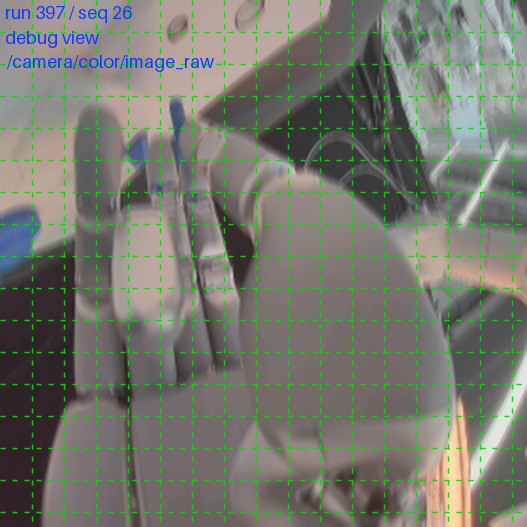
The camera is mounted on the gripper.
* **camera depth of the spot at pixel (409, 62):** 234.1 cm.
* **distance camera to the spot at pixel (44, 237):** 21.1 cm.
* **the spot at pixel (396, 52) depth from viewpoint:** 230.9 cm.
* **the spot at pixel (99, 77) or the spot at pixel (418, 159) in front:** The spot at pixel (99, 77).
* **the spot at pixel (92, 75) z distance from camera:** 8.8 cm.
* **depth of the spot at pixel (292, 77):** 32.7 cm.
